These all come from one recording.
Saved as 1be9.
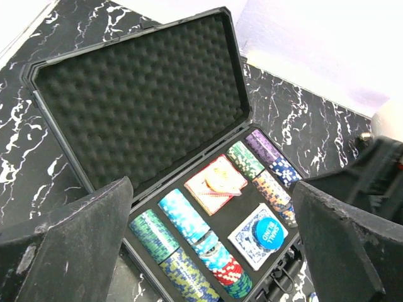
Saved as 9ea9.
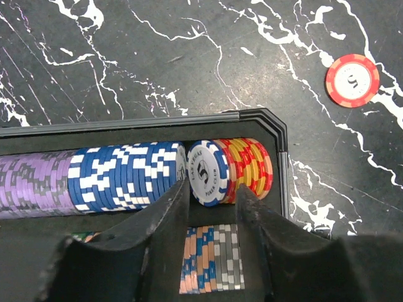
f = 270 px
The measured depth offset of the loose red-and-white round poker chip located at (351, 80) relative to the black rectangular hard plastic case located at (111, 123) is 1.3 in.
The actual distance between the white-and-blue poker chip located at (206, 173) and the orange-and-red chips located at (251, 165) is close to 1.0 in.
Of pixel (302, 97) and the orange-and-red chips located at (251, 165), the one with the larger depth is pixel (302, 97).
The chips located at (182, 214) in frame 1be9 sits 15.5 in from the camera.
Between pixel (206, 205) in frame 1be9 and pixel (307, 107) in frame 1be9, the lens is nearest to pixel (206, 205) in frame 1be9.
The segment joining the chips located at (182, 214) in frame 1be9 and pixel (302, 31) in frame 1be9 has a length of 20.1 in.
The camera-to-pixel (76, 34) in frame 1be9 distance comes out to 21.9 in.
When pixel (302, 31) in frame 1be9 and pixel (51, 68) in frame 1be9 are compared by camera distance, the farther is pixel (302, 31) in frame 1be9.
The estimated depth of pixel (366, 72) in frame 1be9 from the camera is 26.5 in.
